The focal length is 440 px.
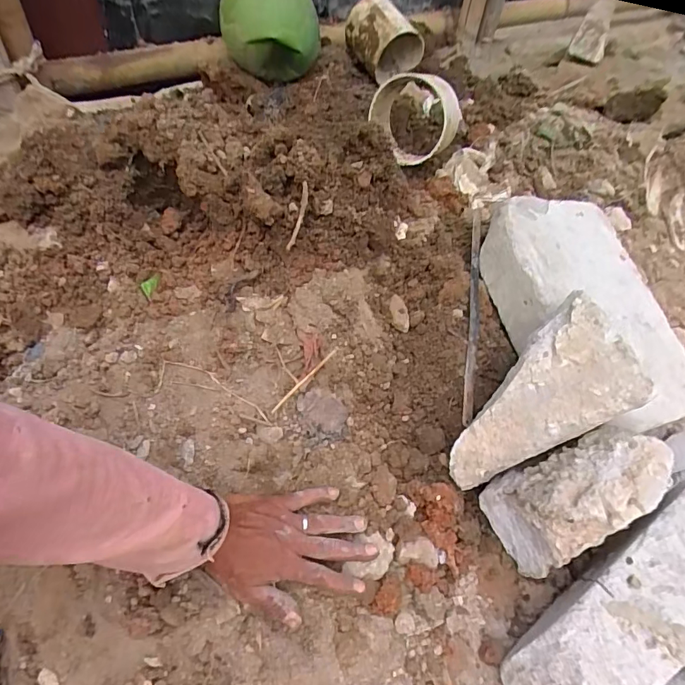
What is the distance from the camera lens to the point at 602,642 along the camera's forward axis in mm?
363

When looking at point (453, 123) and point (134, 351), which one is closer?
point (134, 351)

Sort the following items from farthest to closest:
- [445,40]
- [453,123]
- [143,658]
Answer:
[445,40] > [453,123] > [143,658]

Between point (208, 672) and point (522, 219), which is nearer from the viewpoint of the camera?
point (208, 672)

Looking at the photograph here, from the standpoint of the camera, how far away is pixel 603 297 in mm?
567

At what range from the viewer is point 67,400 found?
436 mm

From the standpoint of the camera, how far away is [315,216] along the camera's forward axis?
503mm

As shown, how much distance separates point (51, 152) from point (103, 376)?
27.1 cm

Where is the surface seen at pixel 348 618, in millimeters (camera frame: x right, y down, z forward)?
(6, 273, 440)

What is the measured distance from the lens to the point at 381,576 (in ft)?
1.481

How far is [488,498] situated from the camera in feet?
1.505

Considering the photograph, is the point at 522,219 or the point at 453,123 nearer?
the point at 522,219

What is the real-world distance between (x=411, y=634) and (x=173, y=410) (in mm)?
326

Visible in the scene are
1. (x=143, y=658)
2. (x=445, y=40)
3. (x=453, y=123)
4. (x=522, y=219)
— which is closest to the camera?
(x=143, y=658)

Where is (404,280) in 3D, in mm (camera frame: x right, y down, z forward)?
(82, -82, 590)

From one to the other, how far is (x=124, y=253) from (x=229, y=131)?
0.669 ft

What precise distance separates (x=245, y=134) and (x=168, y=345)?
30.1 centimetres

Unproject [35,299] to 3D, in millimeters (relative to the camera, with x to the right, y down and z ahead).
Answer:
(-331, -46, 472)

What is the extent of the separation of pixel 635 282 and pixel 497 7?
96.7 centimetres

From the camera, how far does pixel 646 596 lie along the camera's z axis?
377mm

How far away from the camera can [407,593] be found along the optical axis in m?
0.450

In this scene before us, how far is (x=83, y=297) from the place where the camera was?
0.479 m

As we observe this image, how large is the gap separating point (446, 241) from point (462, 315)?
0.398 ft
